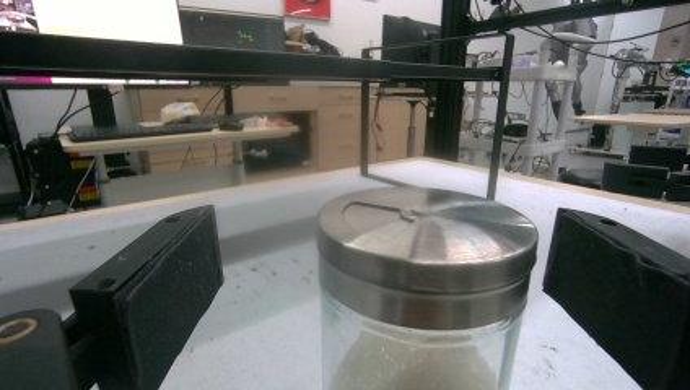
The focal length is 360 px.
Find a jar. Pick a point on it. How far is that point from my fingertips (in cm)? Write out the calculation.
Where the fingertips would meet: at (375, 219), depth ≈ 11.4 cm
Jar: at (423, 285), depth ≈ 6.2 cm
Forward = object depth − fingertip depth = 6.2 − 11.4 = -5.2 cm
Right of the fingertips ≈ 0.4 cm
Down from the fingertips ≈ 0.8 cm
Distance = √(forward² + right² + down²) = √((-5.2)² + 0.4² + 0.8²) = 5.3 cm
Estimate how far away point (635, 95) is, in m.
4.594
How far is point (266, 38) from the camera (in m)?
1.648
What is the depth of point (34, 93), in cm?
237.8
